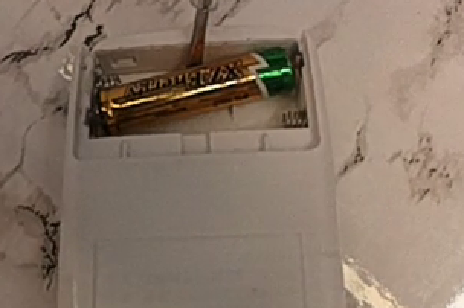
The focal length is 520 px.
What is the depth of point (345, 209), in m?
0.12
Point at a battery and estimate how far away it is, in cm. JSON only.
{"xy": [254, 77], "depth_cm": 10.6}
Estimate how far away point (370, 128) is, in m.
0.12
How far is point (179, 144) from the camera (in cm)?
9.8
